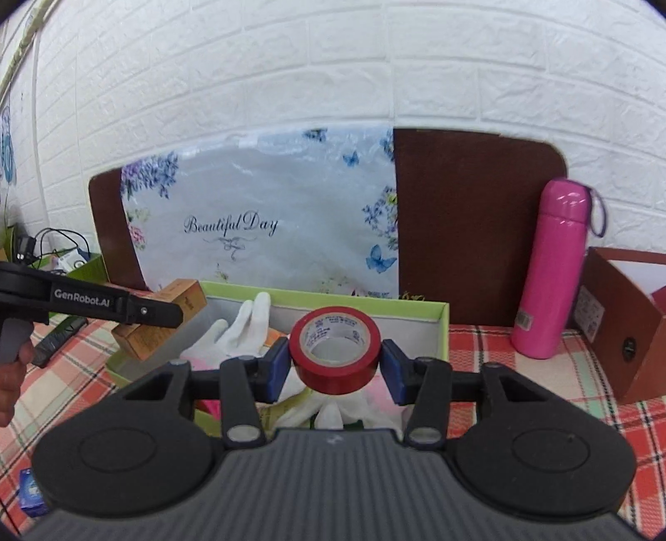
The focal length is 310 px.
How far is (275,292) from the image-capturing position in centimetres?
31.3

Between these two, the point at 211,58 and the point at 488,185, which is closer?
the point at 488,185

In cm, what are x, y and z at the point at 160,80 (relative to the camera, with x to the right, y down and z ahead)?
(-29.1, -31.7, 38.8)

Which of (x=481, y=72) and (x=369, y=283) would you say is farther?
(x=369, y=283)

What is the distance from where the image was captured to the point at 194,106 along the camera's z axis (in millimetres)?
393

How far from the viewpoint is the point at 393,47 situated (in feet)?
0.968

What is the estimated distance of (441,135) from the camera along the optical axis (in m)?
0.307

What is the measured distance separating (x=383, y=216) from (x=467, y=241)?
0.106 meters

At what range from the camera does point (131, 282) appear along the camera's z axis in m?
0.566

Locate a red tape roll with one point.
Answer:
[335,354]

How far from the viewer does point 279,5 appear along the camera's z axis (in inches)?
11.77

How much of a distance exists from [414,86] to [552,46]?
198 mm

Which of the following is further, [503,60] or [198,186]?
[198,186]

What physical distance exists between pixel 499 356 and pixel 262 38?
0.500 m

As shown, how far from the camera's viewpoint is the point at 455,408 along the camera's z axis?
0.828 ft

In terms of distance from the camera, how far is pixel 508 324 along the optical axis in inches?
14.48

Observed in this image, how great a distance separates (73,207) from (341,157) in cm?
71.9

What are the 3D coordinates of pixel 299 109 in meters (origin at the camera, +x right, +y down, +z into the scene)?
(-0.044, -0.205, 0.359)
